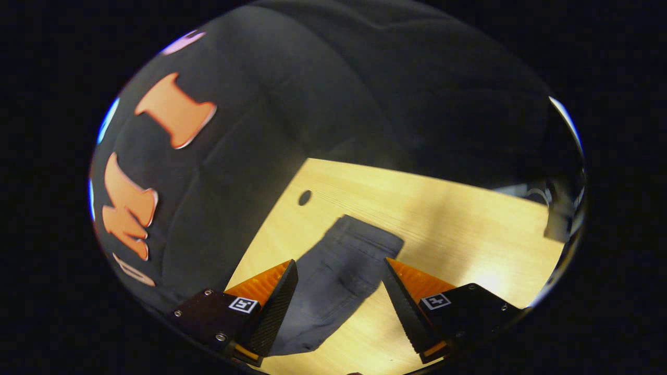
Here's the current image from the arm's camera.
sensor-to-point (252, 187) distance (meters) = 0.536
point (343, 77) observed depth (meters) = 0.432
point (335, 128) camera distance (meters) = 0.646
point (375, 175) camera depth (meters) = 0.388
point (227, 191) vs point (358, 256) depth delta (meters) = 0.190
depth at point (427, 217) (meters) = 0.252
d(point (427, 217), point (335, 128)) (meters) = 0.548
